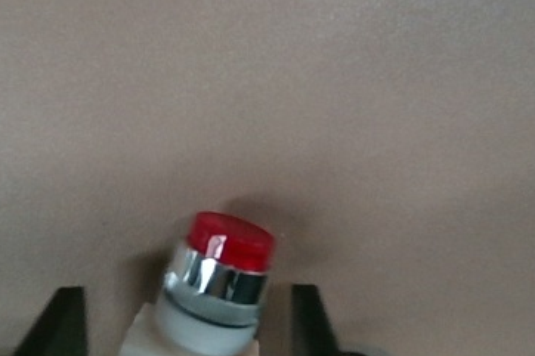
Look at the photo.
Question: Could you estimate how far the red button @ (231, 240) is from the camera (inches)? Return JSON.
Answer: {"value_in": 5.8}

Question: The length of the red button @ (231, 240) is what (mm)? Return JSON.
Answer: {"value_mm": 22}

